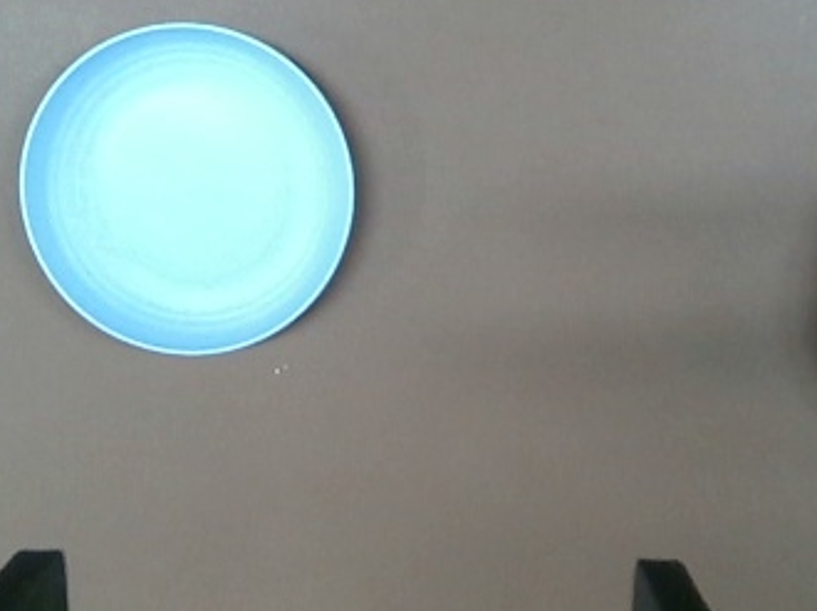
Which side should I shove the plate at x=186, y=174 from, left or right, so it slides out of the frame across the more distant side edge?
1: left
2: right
1
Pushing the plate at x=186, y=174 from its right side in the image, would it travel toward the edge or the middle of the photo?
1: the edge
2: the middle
1
